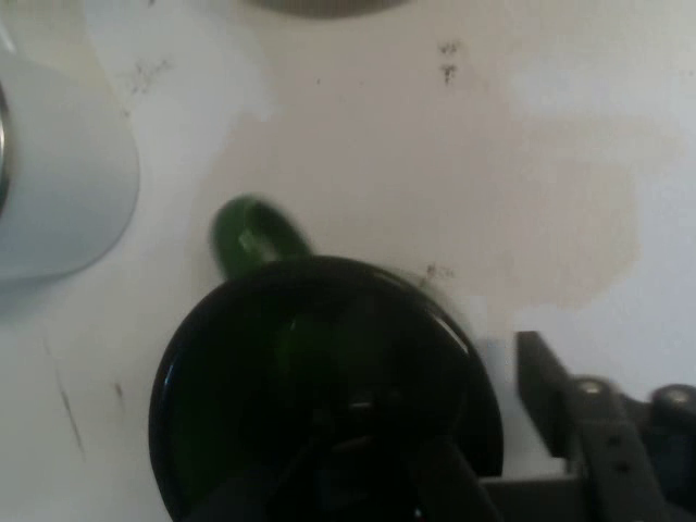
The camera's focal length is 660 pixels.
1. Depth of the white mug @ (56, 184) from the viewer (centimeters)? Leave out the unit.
20.6
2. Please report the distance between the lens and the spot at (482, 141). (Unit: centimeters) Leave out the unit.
23.4
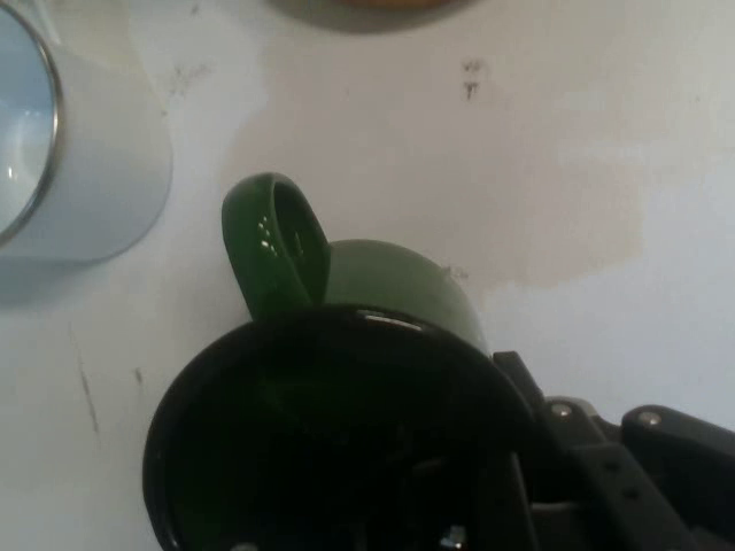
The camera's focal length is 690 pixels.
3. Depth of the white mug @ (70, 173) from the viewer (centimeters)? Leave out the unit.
21.6
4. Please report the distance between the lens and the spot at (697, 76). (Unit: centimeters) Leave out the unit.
24.8
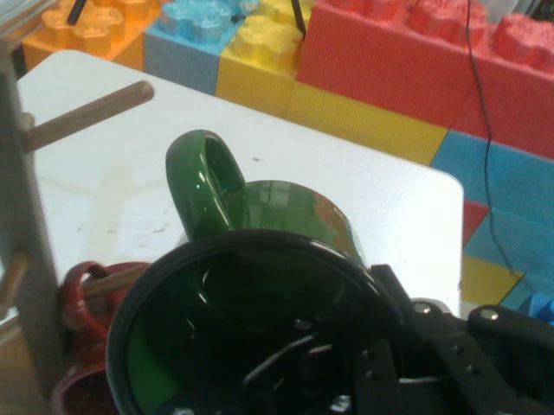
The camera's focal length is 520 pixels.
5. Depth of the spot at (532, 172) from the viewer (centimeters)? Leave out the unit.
97.7
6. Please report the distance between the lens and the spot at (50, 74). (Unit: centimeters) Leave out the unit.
69.2
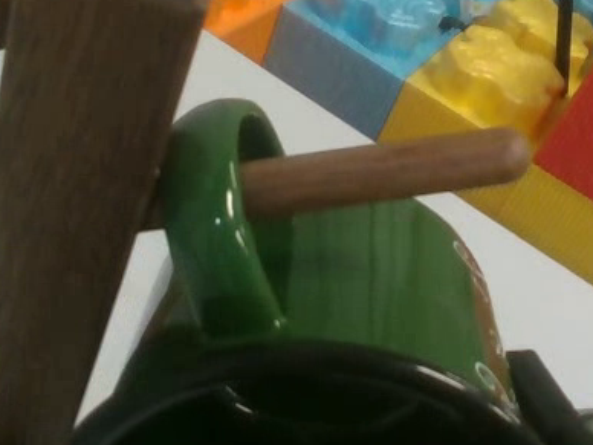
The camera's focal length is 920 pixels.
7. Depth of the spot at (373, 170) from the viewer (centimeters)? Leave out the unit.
13.9
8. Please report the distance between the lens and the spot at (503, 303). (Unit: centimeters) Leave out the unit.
57.9
